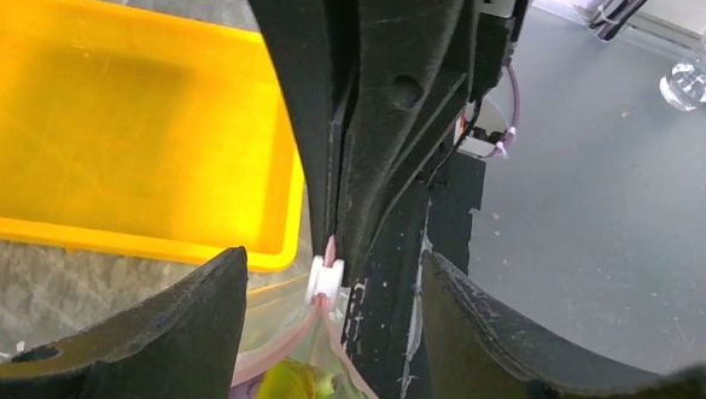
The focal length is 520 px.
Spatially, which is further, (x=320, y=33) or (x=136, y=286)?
(x=136, y=286)

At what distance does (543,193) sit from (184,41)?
435 millimetres

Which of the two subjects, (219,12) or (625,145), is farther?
(625,145)

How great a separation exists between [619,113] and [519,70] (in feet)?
0.506

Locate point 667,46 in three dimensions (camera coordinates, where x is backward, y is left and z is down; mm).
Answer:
(-810, -496, -241)

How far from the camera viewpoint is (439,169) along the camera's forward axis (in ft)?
1.920

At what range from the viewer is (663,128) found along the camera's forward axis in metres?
0.721

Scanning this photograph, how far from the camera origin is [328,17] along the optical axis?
0.374ft

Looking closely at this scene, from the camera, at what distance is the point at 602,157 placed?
0.665 meters

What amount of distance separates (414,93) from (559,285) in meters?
0.501

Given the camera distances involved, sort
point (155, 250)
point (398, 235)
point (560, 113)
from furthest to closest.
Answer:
point (560, 113)
point (398, 235)
point (155, 250)

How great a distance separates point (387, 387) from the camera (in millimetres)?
469

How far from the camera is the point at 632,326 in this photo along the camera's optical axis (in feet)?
1.854

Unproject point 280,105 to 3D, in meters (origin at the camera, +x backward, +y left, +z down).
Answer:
(-0.571, 0.079, -0.103)

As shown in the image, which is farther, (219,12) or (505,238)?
(219,12)

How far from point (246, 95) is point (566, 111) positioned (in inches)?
16.30

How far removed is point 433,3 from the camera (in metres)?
0.099

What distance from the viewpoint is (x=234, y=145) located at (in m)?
0.538

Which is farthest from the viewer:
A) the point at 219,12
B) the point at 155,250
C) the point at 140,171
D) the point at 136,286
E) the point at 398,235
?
the point at 219,12

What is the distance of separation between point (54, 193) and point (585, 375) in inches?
19.88

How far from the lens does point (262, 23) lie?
0.394 feet

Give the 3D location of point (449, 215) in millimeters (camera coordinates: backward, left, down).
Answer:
(-566, -105, 17)

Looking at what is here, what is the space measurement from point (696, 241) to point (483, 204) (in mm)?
296
